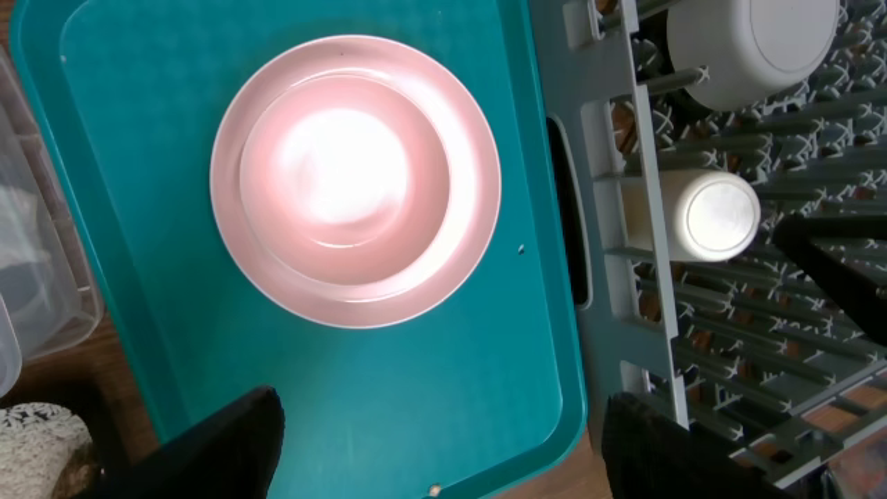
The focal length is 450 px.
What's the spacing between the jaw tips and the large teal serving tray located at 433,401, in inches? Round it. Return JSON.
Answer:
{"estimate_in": 11}
